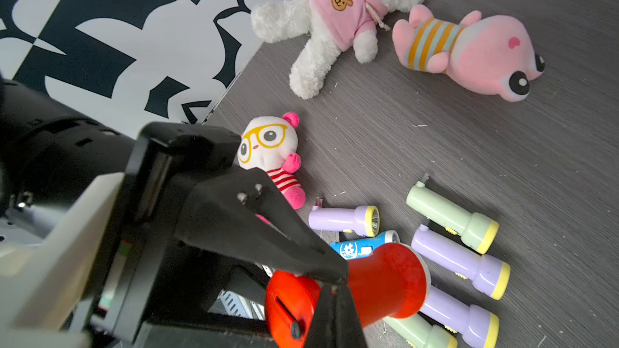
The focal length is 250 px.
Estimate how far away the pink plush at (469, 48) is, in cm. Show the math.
Real size ≈ 21.5 cm
Edges: (394, 28), (544, 68)
Apparent size = √((544 − 394)² + (68 − 28)²) = 155 px
Distance = focal length × real size / apparent size = 250 × 21.5 / 155 = 34.7 cm
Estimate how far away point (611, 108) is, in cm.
32.9
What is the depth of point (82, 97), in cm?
50.3
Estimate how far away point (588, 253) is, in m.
0.310
